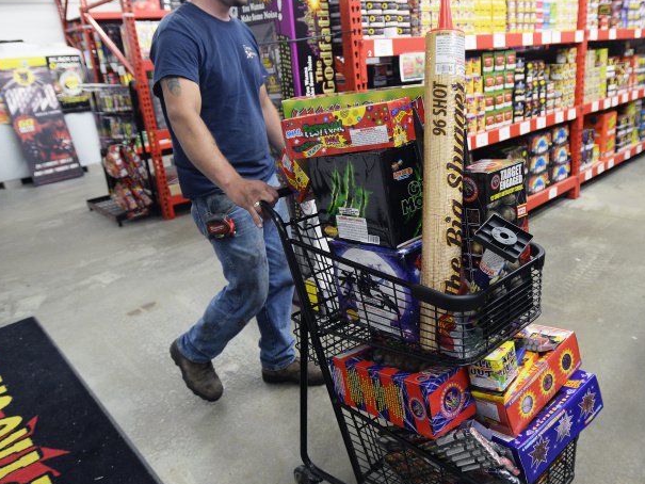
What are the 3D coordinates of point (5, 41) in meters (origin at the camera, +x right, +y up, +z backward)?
(-4.87, 3.15, -8.74)

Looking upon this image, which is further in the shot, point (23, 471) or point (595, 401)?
point (23, 471)

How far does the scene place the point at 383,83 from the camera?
3.38 metres

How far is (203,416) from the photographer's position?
245 cm

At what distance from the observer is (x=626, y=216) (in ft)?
13.4

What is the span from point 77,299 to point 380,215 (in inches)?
129

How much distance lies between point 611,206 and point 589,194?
0.40m

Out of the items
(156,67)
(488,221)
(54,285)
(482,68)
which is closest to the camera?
(488,221)

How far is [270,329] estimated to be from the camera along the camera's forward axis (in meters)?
2.49

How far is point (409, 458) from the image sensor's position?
1.62m

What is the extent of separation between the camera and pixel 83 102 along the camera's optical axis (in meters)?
8.83

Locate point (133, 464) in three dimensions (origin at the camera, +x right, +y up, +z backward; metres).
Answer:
(-0.73, -0.88, -2.23)

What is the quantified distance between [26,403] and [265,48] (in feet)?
7.59

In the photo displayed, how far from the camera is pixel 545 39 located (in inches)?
151

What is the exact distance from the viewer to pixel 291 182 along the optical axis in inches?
56.6

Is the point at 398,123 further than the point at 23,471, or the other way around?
the point at 23,471

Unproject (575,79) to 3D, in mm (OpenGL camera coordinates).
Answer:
(2258, 1452, -4401)

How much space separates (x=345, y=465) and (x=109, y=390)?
136cm

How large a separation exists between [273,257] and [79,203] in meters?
5.14

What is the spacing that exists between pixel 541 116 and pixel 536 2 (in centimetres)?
87

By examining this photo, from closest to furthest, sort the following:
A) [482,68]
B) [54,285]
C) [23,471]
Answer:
[23,471] → [482,68] → [54,285]

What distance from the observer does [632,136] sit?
18.6ft

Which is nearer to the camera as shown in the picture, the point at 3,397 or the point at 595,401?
the point at 595,401
